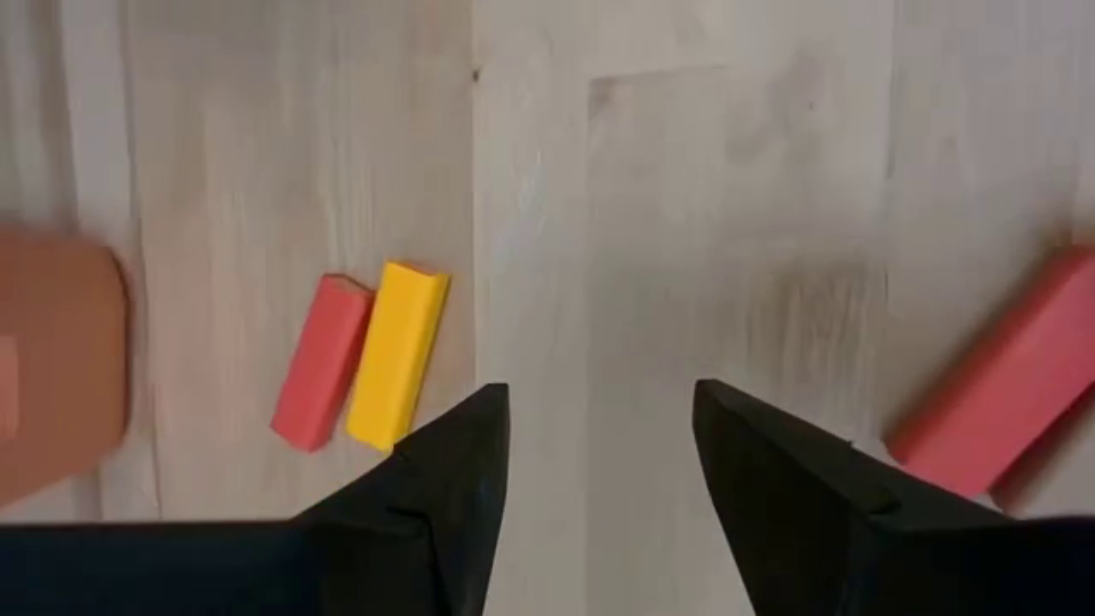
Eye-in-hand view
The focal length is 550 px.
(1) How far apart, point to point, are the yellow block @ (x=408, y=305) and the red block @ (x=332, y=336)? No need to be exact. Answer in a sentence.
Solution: The actual distance between the yellow block @ (x=408, y=305) and the red block @ (x=332, y=336) is close to 4 centimeters.
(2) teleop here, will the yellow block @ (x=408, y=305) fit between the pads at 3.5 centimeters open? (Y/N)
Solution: Y
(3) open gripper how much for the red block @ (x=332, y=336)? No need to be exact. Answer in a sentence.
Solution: The red block @ (x=332, y=336) is approximately 3 centimeters in width.
